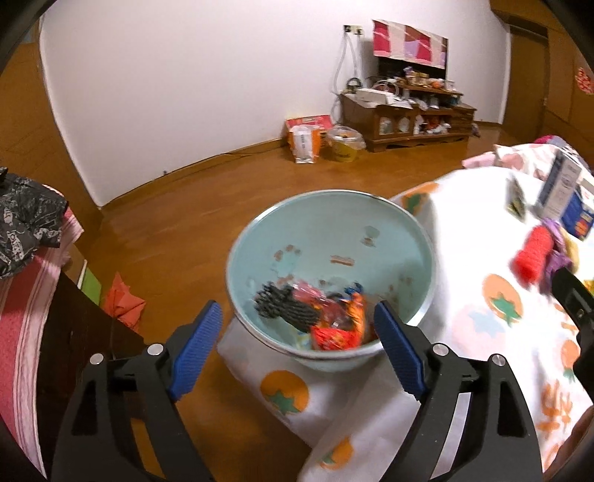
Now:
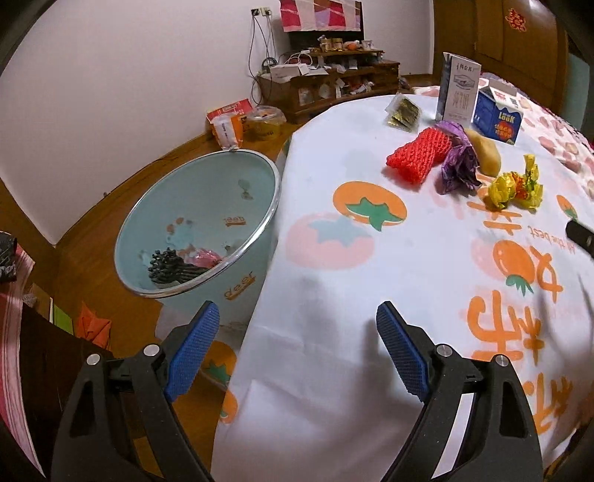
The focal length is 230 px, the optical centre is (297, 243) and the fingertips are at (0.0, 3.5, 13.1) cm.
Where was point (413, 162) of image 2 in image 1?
[533, 264]
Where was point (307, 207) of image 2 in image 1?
[466, 296]
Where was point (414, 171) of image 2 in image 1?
[533, 274]
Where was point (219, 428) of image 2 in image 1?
[315, 472]
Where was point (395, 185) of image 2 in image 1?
[517, 282]
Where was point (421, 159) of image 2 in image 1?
[537, 261]
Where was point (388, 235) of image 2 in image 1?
[513, 331]
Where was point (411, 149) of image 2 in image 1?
[532, 251]
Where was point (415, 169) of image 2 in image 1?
[534, 271]
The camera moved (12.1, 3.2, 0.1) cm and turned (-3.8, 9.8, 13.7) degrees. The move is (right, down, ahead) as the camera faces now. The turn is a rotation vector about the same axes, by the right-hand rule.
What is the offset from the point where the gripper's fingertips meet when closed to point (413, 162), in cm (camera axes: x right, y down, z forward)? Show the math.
Same point in image 1: (533, 264)
Lens distortion: too large to triangulate
Depth by eye ≈ 18.6 cm
Right of the camera ≈ 10.9 cm
Down from the camera ≈ -7.6 cm
From the fingertips = (right, down, depth) - fingertips = (10.9, -7.6, 18.6) - (0.0, 3.5, 13.1) = (10.9, -11.1, 5.5) cm
Between the fingers? no
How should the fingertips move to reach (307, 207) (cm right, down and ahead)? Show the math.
Same point in image 1: (466, 296)
Lens distortion: too large to triangulate
Depth by eye ≈ 19.1 cm
Right of the camera = (x - centre x) × depth / focal length = (307 - 297) × 19.1 / 230 = 0.8 cm
Down from the camera = (y - centre y) × depth / focal length = (207 - 243) × 19.1 / 230 = -3.0 cm
From the fingertips = (right, down, depth) - fingertips = (0.8, -3.0, 19.1) - (0.0, 3.5, 13.1) = (0.8, -6.5, 6.0) cm
Between the fingers? no
